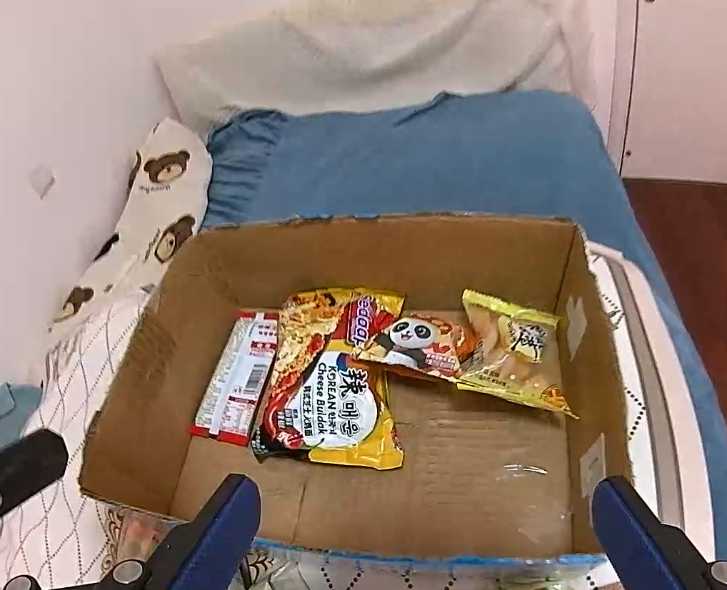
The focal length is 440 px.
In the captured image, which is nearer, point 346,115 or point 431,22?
point 431,22

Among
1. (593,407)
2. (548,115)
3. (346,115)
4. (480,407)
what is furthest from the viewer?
(346,115)

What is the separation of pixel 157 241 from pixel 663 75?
5.873 feet

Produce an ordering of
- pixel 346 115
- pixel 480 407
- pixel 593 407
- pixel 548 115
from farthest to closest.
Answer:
pixel 346 115, pixel 548 115, pixel 480 407, pixel 593 407

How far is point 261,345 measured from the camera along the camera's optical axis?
0.40 metres

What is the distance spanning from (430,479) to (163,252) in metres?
1.11

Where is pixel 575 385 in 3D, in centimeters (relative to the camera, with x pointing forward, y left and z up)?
(29.1, -15.4, -6.4)

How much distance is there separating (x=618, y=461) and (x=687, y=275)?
4.555 feet

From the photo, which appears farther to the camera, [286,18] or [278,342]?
[286,18]

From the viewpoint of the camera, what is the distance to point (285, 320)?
15.17 inches

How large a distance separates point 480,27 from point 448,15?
11.0 cm

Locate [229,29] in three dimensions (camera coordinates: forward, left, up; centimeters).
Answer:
(131.7, 50.4, 95.3)

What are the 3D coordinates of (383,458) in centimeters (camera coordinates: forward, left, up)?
(30.9, -1.3, -12.0)

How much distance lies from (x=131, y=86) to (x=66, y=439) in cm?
141.0

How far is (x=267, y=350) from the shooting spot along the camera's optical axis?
1.305 ft

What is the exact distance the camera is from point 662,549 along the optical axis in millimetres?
58

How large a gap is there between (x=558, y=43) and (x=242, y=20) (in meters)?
1.07

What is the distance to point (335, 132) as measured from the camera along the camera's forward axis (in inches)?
54.49

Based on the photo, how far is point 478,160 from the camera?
1.11 metres

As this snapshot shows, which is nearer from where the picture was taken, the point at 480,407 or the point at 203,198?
the point at 480,407

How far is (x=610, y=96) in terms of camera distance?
130.8 cm

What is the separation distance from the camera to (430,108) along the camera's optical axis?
1.35 m

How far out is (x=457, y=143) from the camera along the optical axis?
46.49 inches
